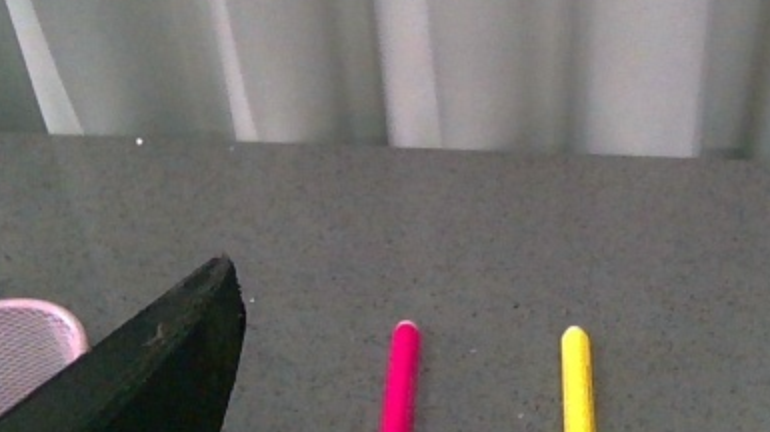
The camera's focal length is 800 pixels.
1. my fingertips and the pink pen @ [403, 367]: how far apart in centimeters? Round it.
37
